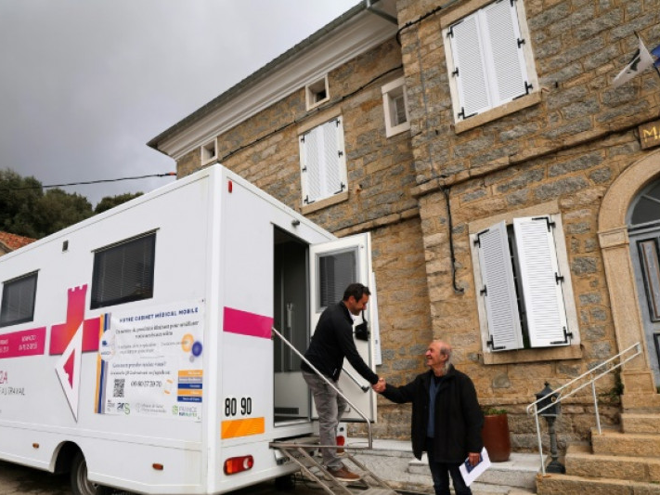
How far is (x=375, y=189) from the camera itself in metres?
8.24

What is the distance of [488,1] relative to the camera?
6.90m

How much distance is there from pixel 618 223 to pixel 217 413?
4.66 metres

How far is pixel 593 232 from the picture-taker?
5.69 meters

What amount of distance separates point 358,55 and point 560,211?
187 inches

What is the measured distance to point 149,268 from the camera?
160 inches

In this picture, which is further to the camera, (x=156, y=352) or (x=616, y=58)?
(x=616, y=58)

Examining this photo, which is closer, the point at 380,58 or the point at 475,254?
the point at 475,254

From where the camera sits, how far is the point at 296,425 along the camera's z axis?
13.7 feet

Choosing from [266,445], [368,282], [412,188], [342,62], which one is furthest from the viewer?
[342,62]

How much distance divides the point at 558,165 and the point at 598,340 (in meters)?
2.08

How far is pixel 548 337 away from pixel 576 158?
213cm

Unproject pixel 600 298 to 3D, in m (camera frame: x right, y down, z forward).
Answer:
(2.95, 0.56, 5.53)

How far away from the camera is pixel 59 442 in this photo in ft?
14.7

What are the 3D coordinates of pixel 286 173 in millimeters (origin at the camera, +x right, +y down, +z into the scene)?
(-848, -1437, 9709)

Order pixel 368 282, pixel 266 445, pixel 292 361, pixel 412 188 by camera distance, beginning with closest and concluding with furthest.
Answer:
pixel 266 445 → pixel 368 282 → pixel 292 361 → pixel 412 188

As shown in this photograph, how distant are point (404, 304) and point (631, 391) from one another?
10.2 ft

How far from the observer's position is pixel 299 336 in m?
5.68

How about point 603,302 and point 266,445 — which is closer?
point 266,445

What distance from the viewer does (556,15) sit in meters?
6.34

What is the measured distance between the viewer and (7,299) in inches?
231

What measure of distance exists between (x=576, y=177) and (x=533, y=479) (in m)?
3.37

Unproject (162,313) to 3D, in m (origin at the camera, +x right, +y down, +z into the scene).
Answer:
(-1.28, 0.50, 3.82)
